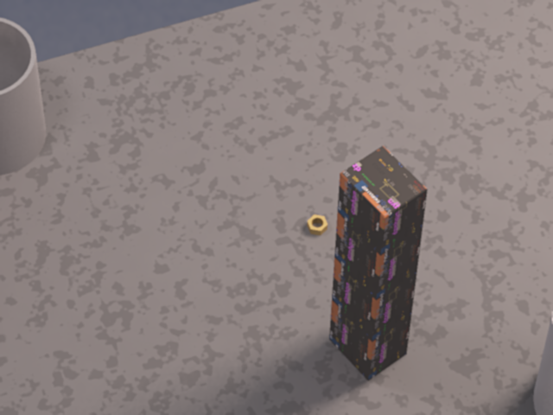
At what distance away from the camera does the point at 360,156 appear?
59.20 inches

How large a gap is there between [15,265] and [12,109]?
0.112m

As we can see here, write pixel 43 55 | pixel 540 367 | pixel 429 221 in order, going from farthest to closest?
pixel 43 55 → pixel 429 221 → pixel 540 367

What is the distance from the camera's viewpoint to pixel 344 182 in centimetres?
125.1

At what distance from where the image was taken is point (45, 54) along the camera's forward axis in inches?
107.97

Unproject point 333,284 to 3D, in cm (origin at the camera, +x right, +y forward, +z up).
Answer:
(3.8, 135.1, -5.1)

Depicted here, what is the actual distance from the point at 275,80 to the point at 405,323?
0.867 ft

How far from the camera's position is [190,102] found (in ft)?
5.022

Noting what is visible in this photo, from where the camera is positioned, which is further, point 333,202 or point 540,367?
point 333,202

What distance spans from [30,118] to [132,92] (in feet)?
0.339

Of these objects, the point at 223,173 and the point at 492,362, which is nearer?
the point at 492,362

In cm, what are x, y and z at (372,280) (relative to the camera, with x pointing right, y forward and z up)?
(6.2, 129.5, -4.7)

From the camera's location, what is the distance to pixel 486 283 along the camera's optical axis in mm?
1441

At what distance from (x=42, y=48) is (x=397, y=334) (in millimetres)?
1466

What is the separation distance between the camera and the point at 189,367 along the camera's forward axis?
139.8 centimetres

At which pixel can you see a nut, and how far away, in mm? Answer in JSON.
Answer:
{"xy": [320, 220], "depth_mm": 1466}

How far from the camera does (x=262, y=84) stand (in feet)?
5.057

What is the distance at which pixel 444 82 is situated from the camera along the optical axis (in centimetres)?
154.5
